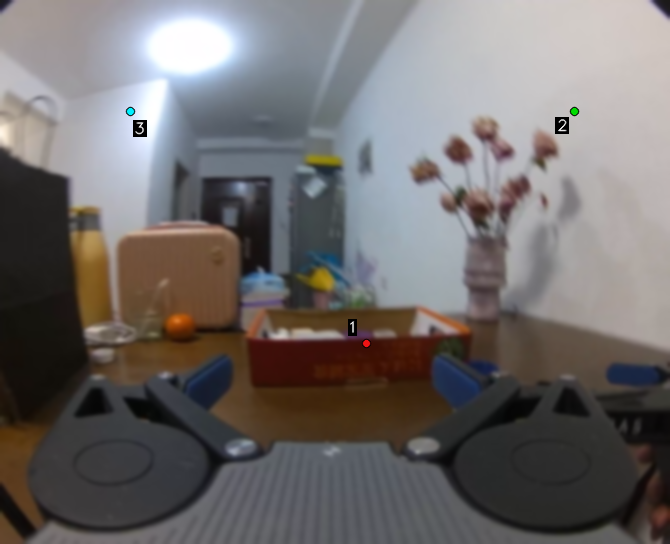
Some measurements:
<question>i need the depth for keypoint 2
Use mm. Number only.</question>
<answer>607</answer>
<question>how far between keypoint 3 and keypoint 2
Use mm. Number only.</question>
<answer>3498</answer>
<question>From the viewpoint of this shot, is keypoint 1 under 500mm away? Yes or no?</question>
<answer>yes</answer>
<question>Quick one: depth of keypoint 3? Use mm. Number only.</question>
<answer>2341</answer>
